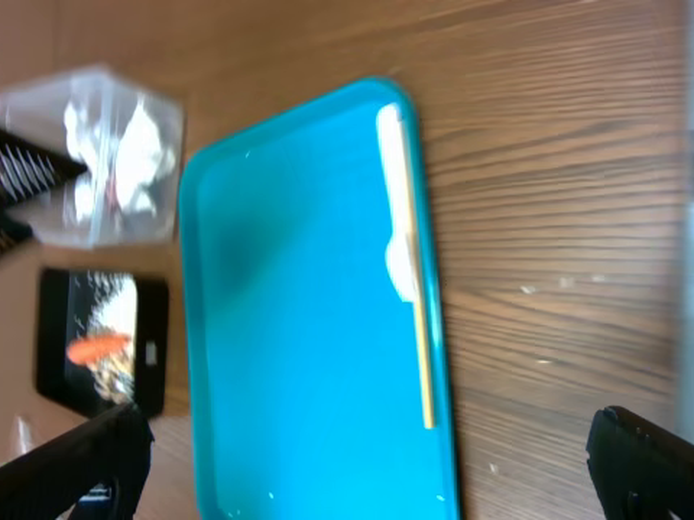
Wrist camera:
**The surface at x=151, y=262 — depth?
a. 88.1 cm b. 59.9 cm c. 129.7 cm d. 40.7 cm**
b. 59.9 cm

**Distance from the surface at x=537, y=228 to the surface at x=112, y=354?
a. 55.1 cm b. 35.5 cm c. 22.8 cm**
a. 55.1 cm

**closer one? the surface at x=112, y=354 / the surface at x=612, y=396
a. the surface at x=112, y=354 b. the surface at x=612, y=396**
b. the surface at x=612, y=396

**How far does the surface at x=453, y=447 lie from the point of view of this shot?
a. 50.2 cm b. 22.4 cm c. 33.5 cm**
c. 33.5 cm

